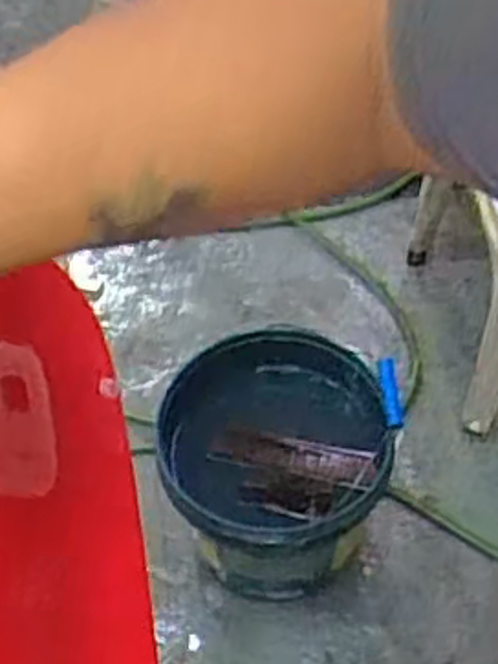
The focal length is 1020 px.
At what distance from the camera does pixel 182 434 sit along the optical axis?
1405mm

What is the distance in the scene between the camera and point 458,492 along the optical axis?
1.63 m

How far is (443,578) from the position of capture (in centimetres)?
154.7

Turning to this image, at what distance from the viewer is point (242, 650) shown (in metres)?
1.48

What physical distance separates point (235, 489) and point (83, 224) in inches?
41.24

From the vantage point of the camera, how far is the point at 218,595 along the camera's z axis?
1533 millimetres

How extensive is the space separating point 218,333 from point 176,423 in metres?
0.39

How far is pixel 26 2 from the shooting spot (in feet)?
8.05

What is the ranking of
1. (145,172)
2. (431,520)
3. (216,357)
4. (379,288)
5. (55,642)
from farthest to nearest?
(379,288) → (431,520) → (216,357) → (55,642) → (145,172)

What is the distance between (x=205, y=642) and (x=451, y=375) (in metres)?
0.62

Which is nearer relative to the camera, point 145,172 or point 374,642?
point 145,172

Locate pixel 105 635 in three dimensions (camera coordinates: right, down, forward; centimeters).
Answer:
(-8.4, 17.7, 58.3)

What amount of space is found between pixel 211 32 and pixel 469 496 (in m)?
1.36

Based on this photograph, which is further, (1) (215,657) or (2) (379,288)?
(2) (379,288)

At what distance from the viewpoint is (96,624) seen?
0.58m

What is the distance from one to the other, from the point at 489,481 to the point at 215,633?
511mm

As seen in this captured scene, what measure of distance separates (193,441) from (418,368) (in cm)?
50.6

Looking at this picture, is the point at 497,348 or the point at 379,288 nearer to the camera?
the point at 497,348

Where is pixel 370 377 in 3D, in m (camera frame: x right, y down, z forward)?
(0.169, 0.065, 1.417)

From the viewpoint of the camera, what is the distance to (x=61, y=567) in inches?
22.80

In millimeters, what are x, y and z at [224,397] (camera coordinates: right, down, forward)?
(-34, 93, 1427)

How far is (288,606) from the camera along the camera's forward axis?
1.52 m

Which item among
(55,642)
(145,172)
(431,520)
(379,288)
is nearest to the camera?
(145,172)
